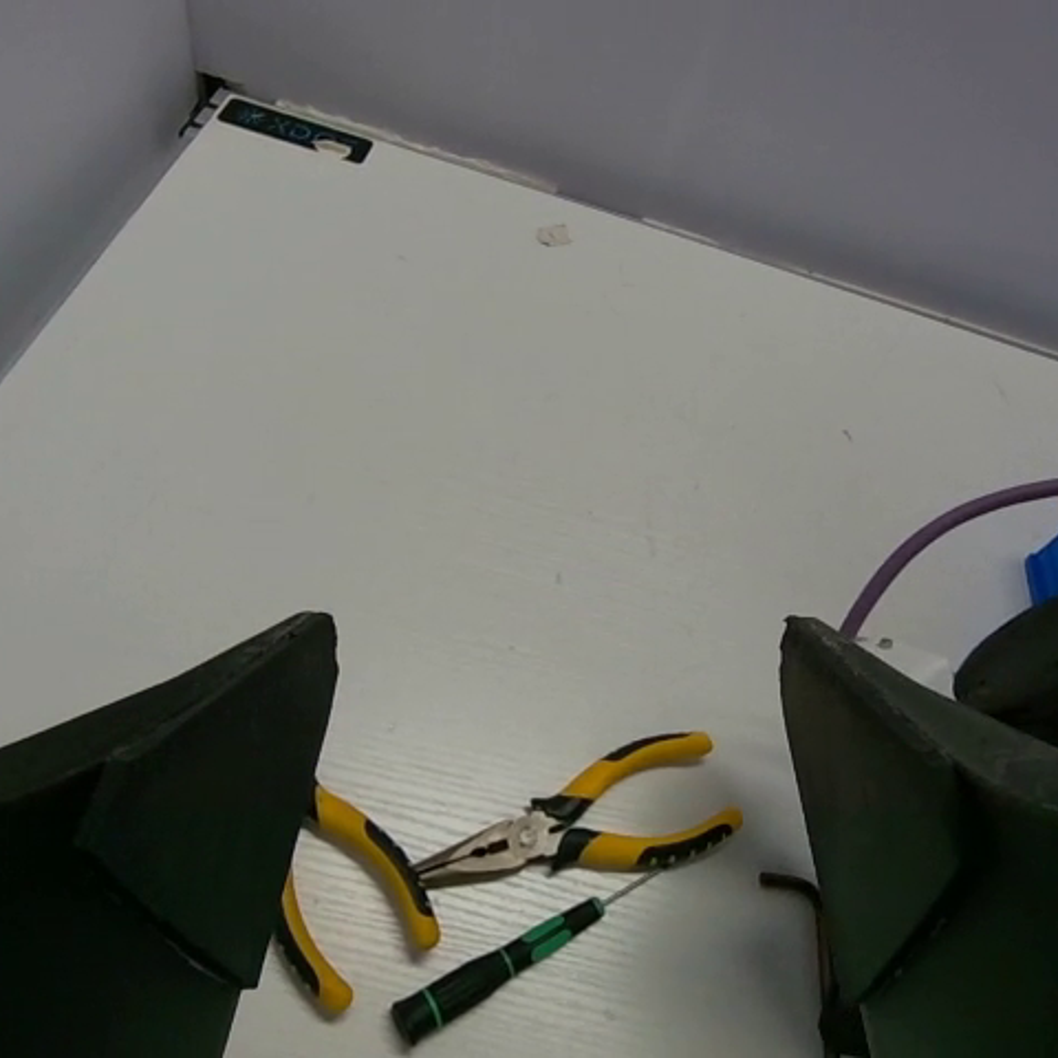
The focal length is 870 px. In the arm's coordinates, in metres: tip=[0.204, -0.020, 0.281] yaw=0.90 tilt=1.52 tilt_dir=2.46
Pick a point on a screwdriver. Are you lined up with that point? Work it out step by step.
Screwdriver: at (466, 986)
Spot straight below the gripper: (387, 946)
Gap right in the picture ≈ 0.033 m
Gap up in the picture ≈ -0.016 m
Picture right, in the arm's axes = (cos(yaw), sin(yaw)) = (cos(0.90), sin(0.90)) = (0.622, 0.783)
Picture up, in the arm's axes = (-sin(yaw), cos(yaw)) = (-0.783, 0.622)
Move = gap right · picture right + gap up · picture up = 0.033 · (0.622, 0.783) + (-0.016) · (-0.783, 0.622) = (0.033, 0.016) m
New position = tip + move = (0.204, -0.020) + (0.033, 0.016) = (0.237, -0.004) m
Distance to move = √(0.033² + 0.016²) = 0.037 m
Lined up (within 0.02 m)? 0.037 ≥ 0.02, so no
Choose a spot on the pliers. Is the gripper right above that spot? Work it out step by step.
Pliers: at (541, 836)
Spot straight below the gripper: (387, 946)
Gap right in the picture ≈ 0.063 m
Gap up in the picture ≈ 0.048 m
Picture right, in the arm's axes = (cos(yaw), sin(yaw)) = (cos(0.90), sin(0.90)) = (0.622, 0.783)
Picture up, in the arm's axes = (-sin(yaw), cos(yaw)) = (-0.783, 0.622)
Move = gap right · picture right + gap up · picture up = 0.063 · (0.622, 0.783) + 0.048 · (-0.783, 0.622) = (0.002, 0.079) m
New position = tip + move = (0.204, -0.020) + (0.002, 0.079) = (0.206, 0.059) m
Distance to move = √(0.002² + 0.079²) = 0.079 m
Lined up (within 0.02 m)? 0.079 ≥ 0.02, so no
